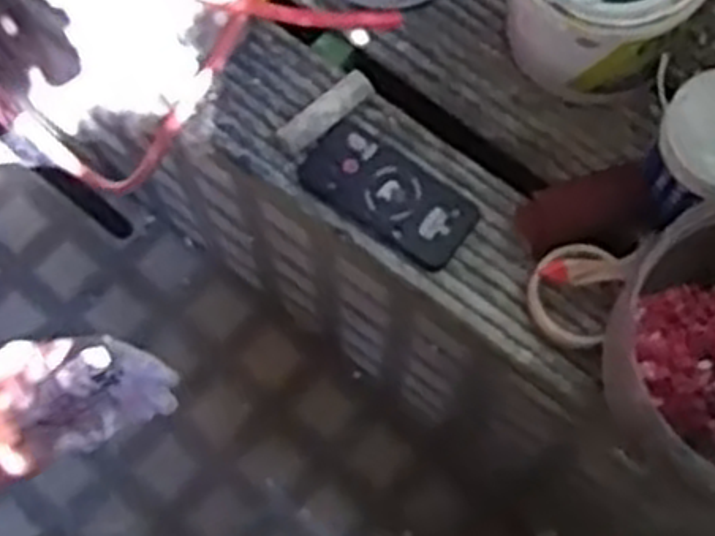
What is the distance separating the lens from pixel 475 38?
3.838ft

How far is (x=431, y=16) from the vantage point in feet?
3.87

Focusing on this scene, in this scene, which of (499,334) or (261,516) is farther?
(261,516)

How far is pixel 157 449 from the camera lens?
1.56 meters

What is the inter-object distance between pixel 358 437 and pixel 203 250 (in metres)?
0.33

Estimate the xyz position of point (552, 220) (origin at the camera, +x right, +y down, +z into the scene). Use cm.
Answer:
(18.2, -4.4, 108.6)

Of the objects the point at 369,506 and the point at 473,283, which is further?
the point at 369,506

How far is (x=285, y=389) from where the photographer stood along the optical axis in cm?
161.2

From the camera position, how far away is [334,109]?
1120 millimetres

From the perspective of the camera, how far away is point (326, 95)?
1118 millimetres

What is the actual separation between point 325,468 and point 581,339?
1.972ft

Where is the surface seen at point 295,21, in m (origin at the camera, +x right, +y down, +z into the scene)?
(-0.060, -0.236, 1.114)

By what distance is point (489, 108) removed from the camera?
1160mm

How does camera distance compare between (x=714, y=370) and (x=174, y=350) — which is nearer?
(x=714, y=370)

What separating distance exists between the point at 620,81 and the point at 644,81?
0.03 m

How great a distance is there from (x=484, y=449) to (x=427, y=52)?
0.60 m

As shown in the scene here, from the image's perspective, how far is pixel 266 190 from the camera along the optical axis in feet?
3.70

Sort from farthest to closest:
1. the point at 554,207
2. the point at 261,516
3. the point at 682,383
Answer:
the point at 261,516 > the point at 554,207 > the point at 682,383

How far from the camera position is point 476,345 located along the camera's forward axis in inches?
43.97

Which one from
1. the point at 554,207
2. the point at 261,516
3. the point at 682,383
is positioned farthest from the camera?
the point at 261,516

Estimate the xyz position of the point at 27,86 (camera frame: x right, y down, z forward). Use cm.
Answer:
(-40.7, -22.5, 144.7)

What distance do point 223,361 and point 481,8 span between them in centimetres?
66.8

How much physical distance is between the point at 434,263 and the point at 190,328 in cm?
61.8
